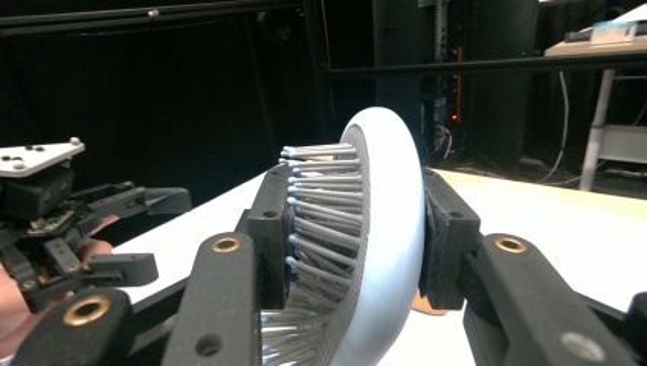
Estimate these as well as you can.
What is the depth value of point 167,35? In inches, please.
44.2 in.
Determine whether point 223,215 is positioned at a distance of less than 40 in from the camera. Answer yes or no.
Yes.
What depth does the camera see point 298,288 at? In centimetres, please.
9.2 cm.
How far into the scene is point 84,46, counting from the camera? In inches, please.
38.0 in.
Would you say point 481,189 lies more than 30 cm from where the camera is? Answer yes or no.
Yes.
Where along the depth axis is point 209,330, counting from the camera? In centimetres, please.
4.9 cm.
